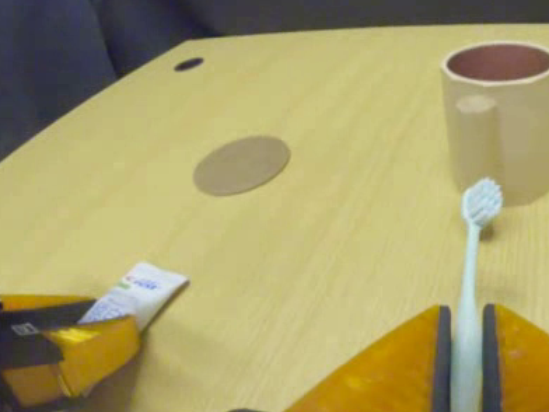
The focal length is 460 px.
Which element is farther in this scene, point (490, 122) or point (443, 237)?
point (443, 237)

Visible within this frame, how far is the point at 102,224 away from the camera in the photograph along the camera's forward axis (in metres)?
0.405

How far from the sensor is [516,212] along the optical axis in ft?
0.855

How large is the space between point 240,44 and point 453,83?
584 mm

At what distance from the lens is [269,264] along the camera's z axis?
1.000 feet

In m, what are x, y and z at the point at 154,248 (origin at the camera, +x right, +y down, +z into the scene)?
(-0.100, 0.041, 0.355)

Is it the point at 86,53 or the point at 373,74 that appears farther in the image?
the point at 86,53

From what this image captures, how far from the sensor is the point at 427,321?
5.31 inches

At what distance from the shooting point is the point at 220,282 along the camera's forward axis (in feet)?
0.998

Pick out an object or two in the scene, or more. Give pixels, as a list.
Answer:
- toothbrush [471, 275]

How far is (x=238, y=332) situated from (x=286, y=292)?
43 millimetres

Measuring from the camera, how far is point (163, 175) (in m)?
0.443

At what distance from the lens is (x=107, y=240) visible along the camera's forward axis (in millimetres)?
384

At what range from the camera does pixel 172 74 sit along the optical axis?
2.309 ft

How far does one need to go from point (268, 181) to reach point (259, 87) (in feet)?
0.730

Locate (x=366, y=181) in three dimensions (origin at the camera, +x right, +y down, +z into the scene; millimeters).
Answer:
(70, -21, 339)

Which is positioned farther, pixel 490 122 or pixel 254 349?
pixel 254 349

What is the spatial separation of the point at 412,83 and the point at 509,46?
0.197 metres
